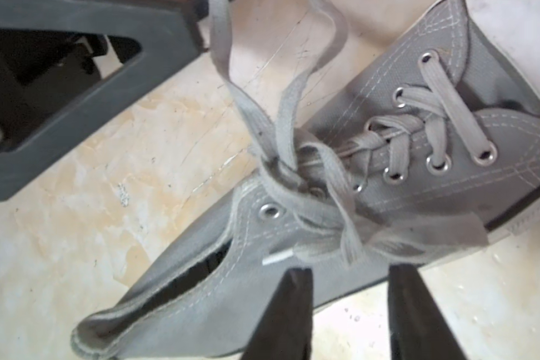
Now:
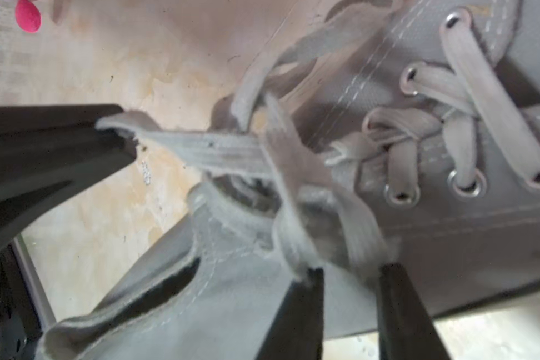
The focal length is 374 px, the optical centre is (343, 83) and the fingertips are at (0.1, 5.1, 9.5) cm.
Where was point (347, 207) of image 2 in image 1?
[362, 185]
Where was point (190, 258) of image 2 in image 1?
[218, 245]
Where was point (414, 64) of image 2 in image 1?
[401, 86]
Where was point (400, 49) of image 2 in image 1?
[390, 76]
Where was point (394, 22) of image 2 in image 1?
[384, 58]
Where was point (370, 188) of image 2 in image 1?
[377, 169]
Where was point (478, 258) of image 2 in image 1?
[445, 214]
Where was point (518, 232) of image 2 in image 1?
[470, 192]
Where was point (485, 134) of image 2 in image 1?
[451, 129]
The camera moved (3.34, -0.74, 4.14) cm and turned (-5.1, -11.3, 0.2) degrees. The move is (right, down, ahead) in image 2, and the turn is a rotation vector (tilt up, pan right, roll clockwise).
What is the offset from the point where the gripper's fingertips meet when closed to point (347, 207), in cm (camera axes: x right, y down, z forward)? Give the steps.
In image 1: (362, 185)
Lens distortion: small
With the camera's turn undone = (362, 185) rotated by (5.1, 11.3, -0.2) degrees = (437, 152)
Disparity in x = 437 − 347 = 90 px
Pixels from centre = 437 − 343 = 94 px
Depth = (focal length × move right − pixels from centre × move ahead) ÷ disparity = (374 × 3.34 − 94 × 4.14) ÷ 90 = (1249.16 − 389.16) ÷ 90 = 860 ÷ 90 = 9.6 cm
Right of the camera ≈ 0.1 cm
Down from the camera ≈ 3.0 cm
From the fingertips = (right, down, depth) − fingertips = (0.1, 3.0, 9.6) − (0.1, 5.1, 9.5) = (0.0, -2.1, 0.1) cm
Between the fingers? no
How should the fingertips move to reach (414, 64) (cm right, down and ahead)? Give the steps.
In image 1: (401, 86)
Lens distortion: small
With the camera's turn undone = (401, 86) rotated by (5.1, 11.3, -0.2) degrees = (480, 51)
Disparity in x = 480 − 414 = 66 px
Pixels from centre = 480 − 343 = 137 px
Depth = (focal length × move right − pixels from centre × move ahead) ÷ disparity = (374 × 3.34 − 137 × 4.14) ÷ 66 = (1249.16 − 567.18) ÷ 66 = 681.98 ÷ 66 = 10.3 cm
Right of the camera = (x − centre x) × depth ÷ focal length = (414 − 343) × 10.3 ÷ 374 = 2.0 cm
Down from the camera = (y − centre y) × depth ÷ focal length = (64 − 83) × 10.3 ÷ 374 = -0.5 cm
From the fingertips = (right, down, depth) − fingertips = (2.0, -0.5, 10.3) − (0.1, 5.1, 9.5) = (1.9, -5.6, 0.8) cm
Between the fingers? no
